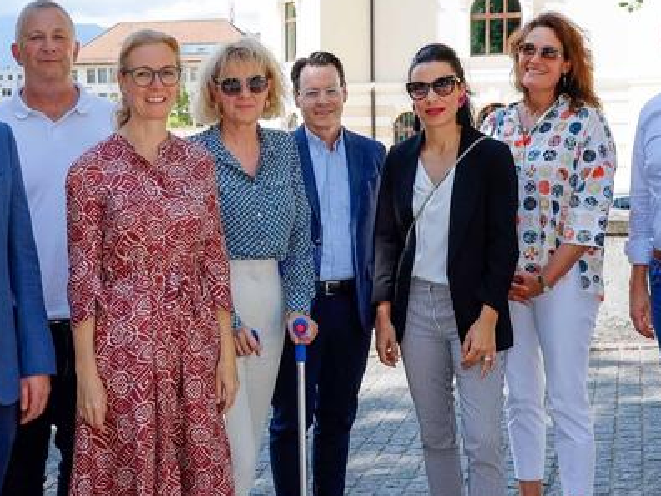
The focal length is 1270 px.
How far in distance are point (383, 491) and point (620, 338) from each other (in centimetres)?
568

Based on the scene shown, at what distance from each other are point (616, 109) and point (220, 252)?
38.9 m

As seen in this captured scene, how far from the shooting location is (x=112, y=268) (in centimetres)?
425

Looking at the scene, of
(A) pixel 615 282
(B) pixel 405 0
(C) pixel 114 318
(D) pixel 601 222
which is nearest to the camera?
(C) pixel 114 318

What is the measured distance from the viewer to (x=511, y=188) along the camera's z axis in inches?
197

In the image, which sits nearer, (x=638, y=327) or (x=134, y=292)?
(x=134, y=292)

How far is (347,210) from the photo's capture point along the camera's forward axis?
5643mm

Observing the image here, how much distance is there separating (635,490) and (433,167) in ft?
9.37

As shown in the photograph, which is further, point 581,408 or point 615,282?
point 615,282

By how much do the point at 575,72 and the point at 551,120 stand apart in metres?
0.23

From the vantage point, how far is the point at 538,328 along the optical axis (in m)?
5.51

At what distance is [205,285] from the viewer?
14.6 feet

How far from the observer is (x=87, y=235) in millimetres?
4207

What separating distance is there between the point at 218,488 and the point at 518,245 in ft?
5.30

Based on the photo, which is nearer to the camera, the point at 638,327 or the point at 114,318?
the point at 114,318

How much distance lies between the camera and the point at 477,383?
16.5 feet

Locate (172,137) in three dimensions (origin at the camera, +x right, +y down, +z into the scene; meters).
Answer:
(-0.56, -0.39, 4.52)

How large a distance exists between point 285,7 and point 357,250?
137 feet

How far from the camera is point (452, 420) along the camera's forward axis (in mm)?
5205

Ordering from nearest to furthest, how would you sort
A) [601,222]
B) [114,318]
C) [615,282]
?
[114,318]
[601,222]
[615,282]

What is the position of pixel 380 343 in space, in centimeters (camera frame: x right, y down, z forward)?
(20, 39, 520)

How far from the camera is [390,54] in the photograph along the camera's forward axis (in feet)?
147

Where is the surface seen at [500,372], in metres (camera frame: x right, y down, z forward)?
(0.68, 0.50, 5.10)
